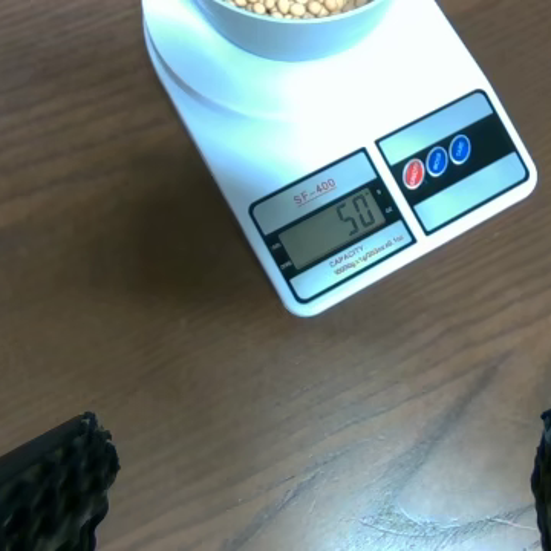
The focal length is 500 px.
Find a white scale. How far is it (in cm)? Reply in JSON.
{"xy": [360, 144], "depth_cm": 25.2}
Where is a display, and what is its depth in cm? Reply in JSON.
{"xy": [349, 219], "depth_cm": 24.8}
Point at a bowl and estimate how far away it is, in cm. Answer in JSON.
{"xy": [279, 39], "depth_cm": 20.8}
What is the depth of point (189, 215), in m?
0.262
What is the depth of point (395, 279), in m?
0.264
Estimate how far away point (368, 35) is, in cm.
23.7
